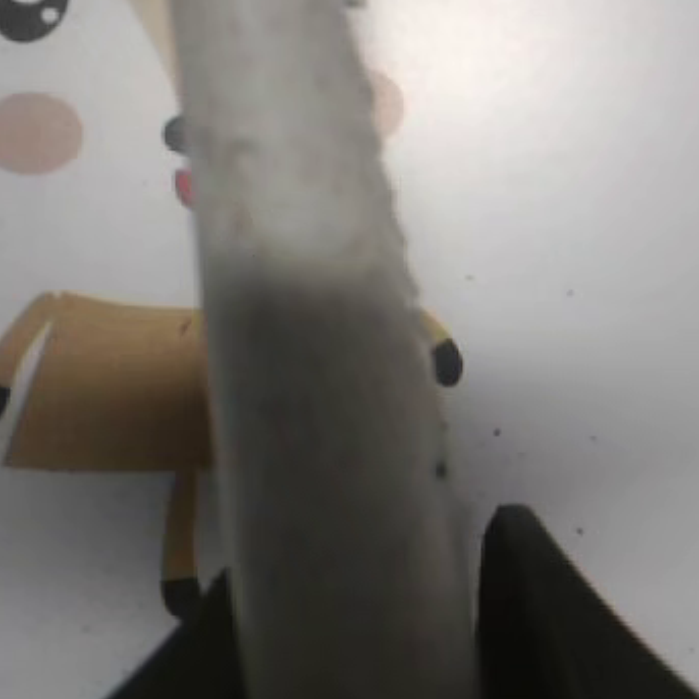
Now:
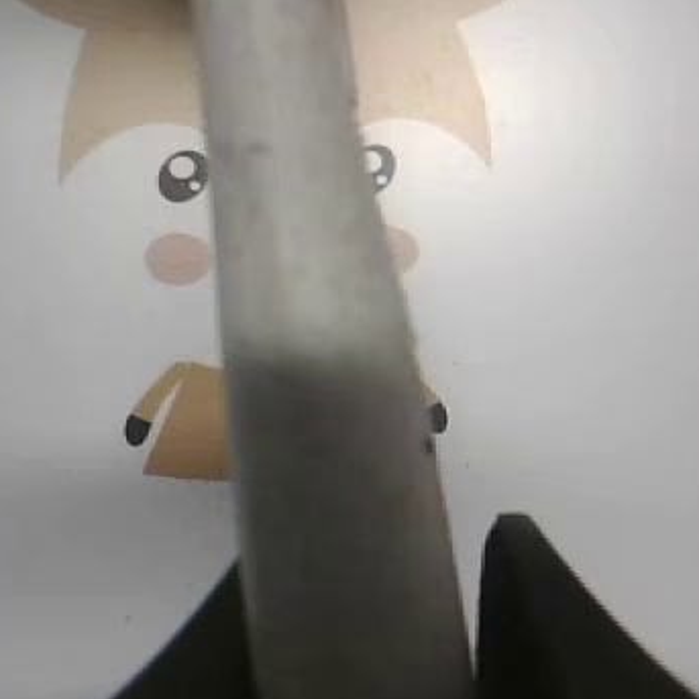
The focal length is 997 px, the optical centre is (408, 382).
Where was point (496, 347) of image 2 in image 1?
[533, 251]
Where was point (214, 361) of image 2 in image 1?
[100, 290]
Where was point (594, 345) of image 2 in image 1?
[686, 241]
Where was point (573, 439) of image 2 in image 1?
[658, 388]
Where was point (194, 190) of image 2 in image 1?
[49, 22]
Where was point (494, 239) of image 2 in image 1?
[525, 79]
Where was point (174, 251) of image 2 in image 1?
[24, 121]
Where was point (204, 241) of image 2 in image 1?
[70, 104]
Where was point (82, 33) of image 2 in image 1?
out of view
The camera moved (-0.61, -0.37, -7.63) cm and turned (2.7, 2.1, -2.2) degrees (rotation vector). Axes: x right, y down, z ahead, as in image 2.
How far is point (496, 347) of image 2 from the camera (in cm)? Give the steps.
Same point in image 1: (533, 251)
Lens distortion: small
Corrected for the turn = (533, 251) rotated by (-2.7, -2.1, 2.2) degrees = (500, 303)
Disparity in y = 303 - 347 = -44 px
Pixels from centre = 303 - 382 = -79 px
Depth = (focal length × move down - pixels from centre × move ahead) / disparity = (997 × (-0.37) - (-79) × (-7.63)) / (-44) = (-368.89 - 602.77) / (-44) = -971.66 / (-44) = 22.1 cm
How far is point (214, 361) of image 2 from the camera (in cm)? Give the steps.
Same point in image 1: (100, 290)
Lens distortion: small
Corrected for the turn = (100, 290) rotated by (-2.7, -2.1, 2.2) degrees = (64, 324)
Disparity in x = 64 - 214 = -150 px
Pixels from centre = 64 - 408 = -344 px
Depth = (focal length × move right - pixels from centre × move ahead) / disparity = (997 × (-0.61) - (-344) × (-7.63)) / (-150) = (-608.17 - 2624.72) / (-150) = -3232.89 / (-150) = 21.6 cm
